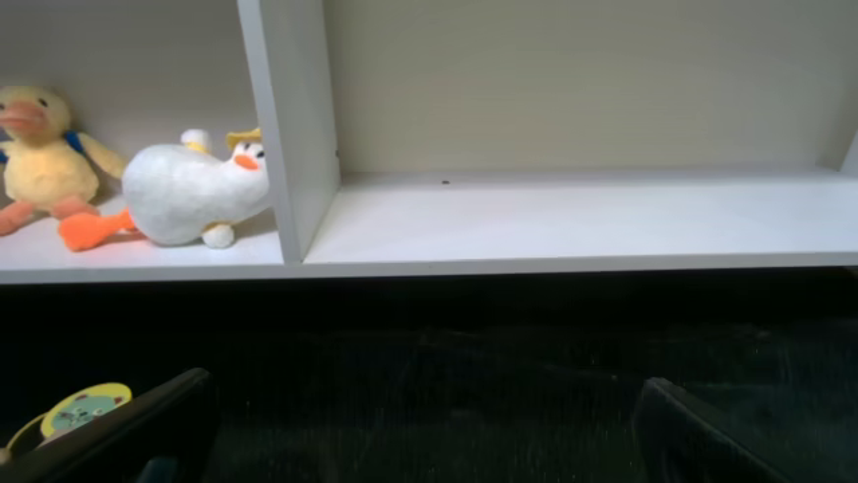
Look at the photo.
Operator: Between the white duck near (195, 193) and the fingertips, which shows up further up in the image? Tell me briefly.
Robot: In the image, the white duck near (195, 193) appears further up.
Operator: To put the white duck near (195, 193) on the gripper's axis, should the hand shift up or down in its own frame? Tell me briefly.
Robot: It's down.
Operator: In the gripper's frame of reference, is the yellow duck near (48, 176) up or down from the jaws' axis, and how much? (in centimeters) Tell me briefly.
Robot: Shift 5.3 cm down.
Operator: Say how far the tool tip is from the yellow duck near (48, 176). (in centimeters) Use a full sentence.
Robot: The gap between the jaw tips and the yellow duck near (48, 176) is about 44.3 cm.
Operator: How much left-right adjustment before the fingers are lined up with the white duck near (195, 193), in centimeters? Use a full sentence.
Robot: The horizontal offset in the image from the tool tip to the white duck near (195, 193) is 17.4 cm left.
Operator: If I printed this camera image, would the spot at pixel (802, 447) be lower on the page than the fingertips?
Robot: Yes.
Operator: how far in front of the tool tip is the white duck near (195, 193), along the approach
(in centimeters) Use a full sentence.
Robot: The approach-axis offset between the TCP and the white duck near (195, 193) is 22.3 cm.
